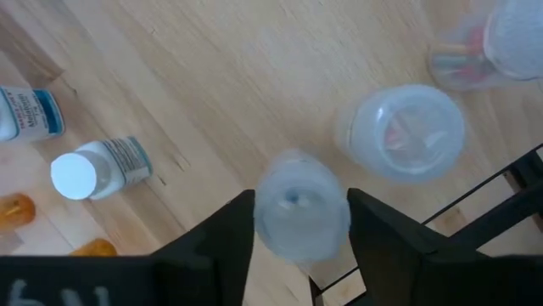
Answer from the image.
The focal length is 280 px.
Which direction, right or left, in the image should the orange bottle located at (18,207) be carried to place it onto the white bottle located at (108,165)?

right

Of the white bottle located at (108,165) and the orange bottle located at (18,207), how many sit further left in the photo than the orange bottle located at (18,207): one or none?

none

